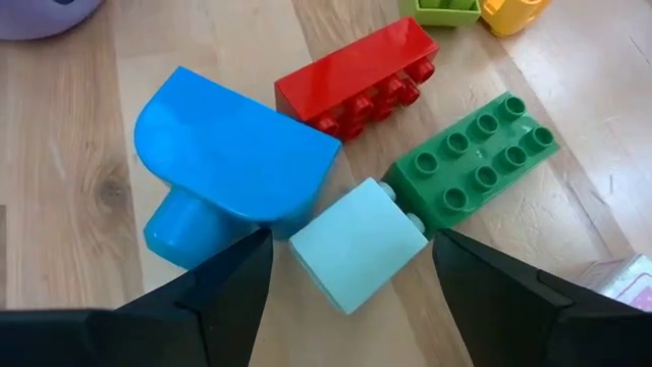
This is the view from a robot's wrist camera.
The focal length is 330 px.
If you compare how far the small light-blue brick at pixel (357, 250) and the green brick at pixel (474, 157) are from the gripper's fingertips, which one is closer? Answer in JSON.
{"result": "small light-blue brick"}
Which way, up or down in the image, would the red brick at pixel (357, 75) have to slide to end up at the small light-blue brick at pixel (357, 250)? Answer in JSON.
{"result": "down"}
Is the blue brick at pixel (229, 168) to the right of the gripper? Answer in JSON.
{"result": false}
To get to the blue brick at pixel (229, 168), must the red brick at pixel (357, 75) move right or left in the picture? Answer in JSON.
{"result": "left"}
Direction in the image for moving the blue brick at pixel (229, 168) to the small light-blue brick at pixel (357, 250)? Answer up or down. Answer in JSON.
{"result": "down"}
